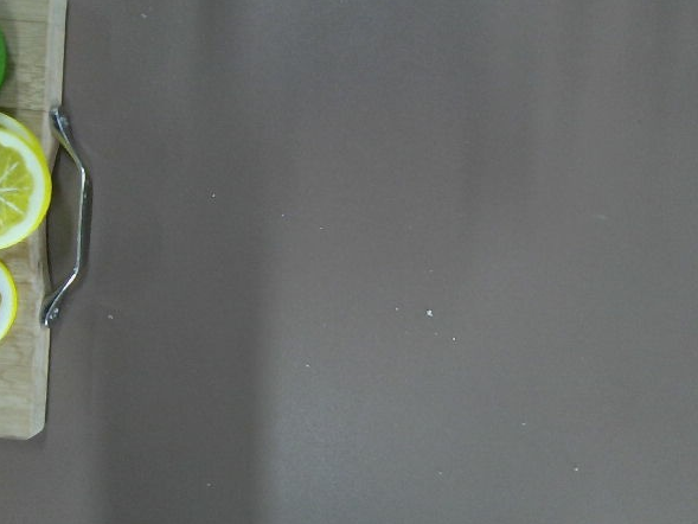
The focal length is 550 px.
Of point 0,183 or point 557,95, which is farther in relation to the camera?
point 557,95

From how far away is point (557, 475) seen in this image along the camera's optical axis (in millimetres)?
315

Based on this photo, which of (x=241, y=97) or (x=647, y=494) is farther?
(x=647, y=494)

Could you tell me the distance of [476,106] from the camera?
11.79 inches

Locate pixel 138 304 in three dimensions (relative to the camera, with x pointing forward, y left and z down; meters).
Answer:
(0.304, 0.118, 0.023)

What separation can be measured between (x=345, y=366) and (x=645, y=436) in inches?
6.92

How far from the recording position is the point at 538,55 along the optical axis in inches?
11.73

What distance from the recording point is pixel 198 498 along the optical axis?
0.31 m

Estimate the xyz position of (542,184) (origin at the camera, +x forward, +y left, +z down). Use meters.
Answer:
(0.303, -0.106, -0.043)

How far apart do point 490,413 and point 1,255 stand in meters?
0.28

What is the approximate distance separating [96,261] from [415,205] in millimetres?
179

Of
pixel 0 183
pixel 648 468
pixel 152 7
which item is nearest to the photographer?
pixel 0 183

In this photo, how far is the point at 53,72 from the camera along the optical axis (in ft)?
0.93

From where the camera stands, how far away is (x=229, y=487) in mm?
312

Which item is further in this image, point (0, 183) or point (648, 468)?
point (648, 468)

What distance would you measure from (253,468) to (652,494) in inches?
9.05

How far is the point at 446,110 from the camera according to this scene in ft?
0.98

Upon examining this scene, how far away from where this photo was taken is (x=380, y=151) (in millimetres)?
300

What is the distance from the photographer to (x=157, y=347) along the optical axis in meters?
0.31

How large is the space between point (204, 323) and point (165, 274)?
3.5 cm

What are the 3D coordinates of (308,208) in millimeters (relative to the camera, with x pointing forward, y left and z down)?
(302, 22, -30)

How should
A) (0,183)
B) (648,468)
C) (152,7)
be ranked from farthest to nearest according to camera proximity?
1. (648,468)
2. (152,7)
3. (0,183)

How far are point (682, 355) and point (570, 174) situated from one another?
0.395 feet
